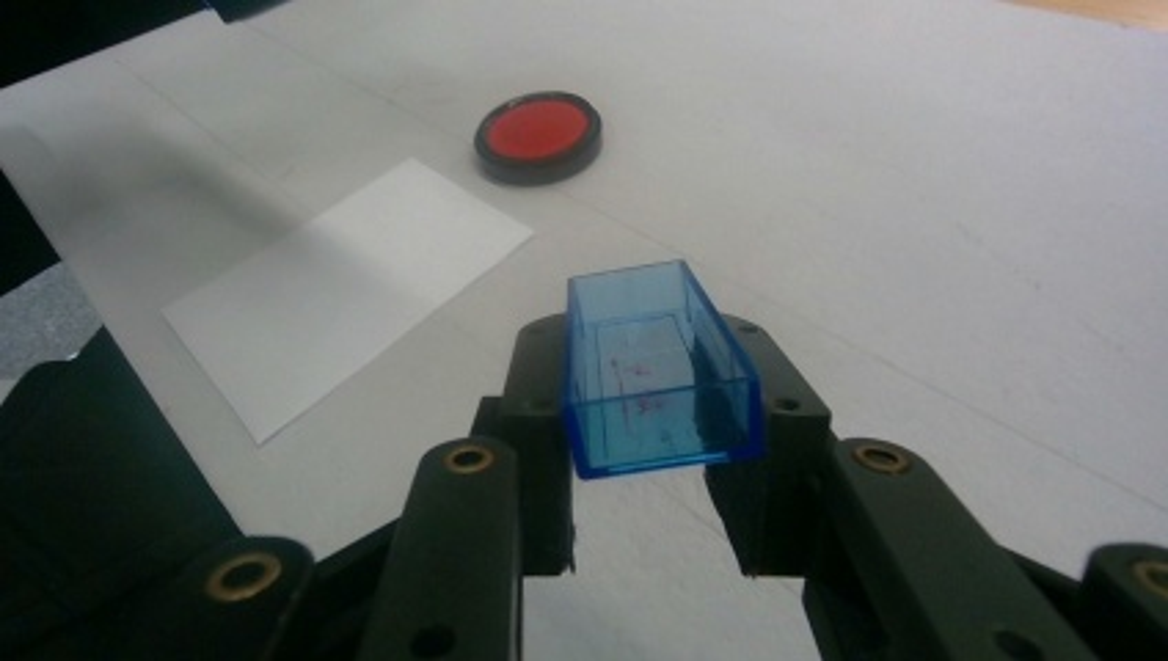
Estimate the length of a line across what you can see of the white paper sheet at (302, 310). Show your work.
Physical span ≈ 14.4 cm
Endpoints: (212, 377), (463, 193)
Span in the image = √((463 - 212)² + (377 - 193)²) = 311 px
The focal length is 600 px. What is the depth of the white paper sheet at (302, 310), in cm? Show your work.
Distance from the camera = focal length · physical span / span in the image = 600 · 14.4 / 311 = 27.8 cm
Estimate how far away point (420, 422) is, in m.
0.228
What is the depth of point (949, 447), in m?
0.199
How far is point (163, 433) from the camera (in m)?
0.243
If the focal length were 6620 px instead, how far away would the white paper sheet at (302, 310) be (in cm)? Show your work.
Distance from the camera = focal length · physical span / span in the image = 6620 · 14.4 / 311 = 306.5 cm
